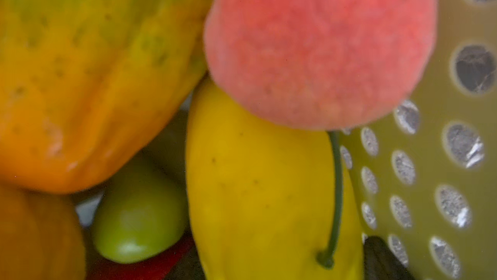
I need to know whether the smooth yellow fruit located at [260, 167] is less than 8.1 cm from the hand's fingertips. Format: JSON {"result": true}
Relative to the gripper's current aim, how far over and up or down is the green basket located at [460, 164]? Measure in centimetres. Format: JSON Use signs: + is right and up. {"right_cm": 3.7, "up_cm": 5.3}
